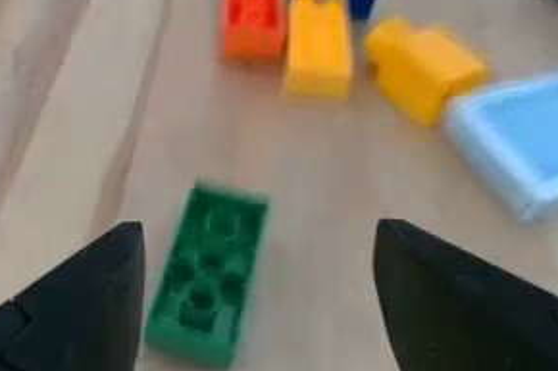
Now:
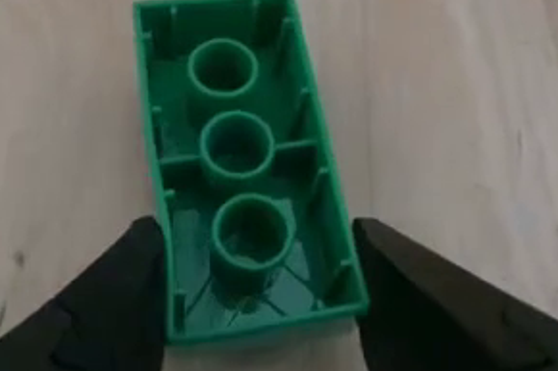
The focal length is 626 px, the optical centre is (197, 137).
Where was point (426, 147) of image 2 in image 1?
[366, 262]
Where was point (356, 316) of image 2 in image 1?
on the gripper
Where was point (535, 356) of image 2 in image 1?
on the gripper
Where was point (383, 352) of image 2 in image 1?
on the gripper
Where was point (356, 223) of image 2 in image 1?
on the gripper
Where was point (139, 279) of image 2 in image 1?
on the gripper
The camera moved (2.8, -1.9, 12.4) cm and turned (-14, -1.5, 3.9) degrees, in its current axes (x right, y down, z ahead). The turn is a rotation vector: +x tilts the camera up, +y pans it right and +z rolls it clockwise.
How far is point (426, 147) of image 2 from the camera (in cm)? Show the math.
Same point in image 1: (366, 262)
Lens distortion: small
Without the rotation = (366, 262) rotated by (14, 1.5, -3.9) degrees = (384, 96)
Shift in y = 96 - 147 = -51 px
Pixels from centre = 96 - 137 = -41 px
Depth = (focal length × move down - pixels from centre × move ahead) / shift = (626 × (-1.9) - (-41) × 12.4) / (-51) = (-1189.4 - (-508.4)) / (-51) = -681 / (-51) = 13.4 cm
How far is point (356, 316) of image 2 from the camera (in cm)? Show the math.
Same point in image 1: it moves with the camera, so can't triangulate
Depth by eye ≈ 9.4 cm
